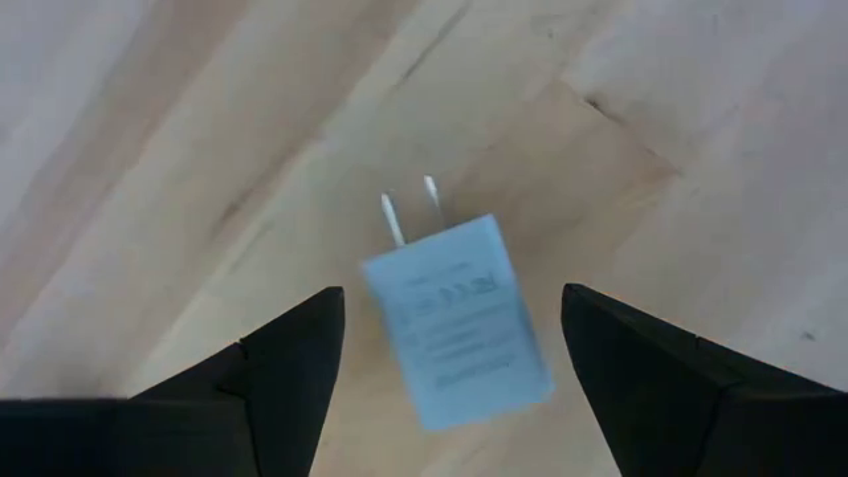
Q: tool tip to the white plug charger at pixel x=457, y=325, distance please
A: 0.5 centimeters
